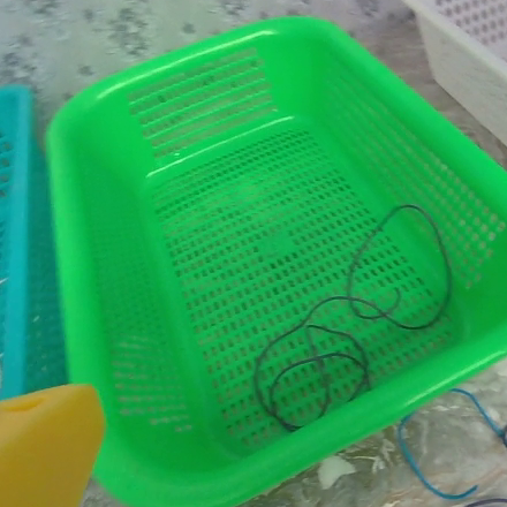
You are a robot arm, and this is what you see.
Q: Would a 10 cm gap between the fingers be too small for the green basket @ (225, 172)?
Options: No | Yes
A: Yes
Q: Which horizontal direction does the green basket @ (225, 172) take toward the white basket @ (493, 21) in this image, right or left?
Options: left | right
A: right
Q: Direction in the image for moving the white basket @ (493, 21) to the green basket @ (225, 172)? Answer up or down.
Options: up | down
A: down
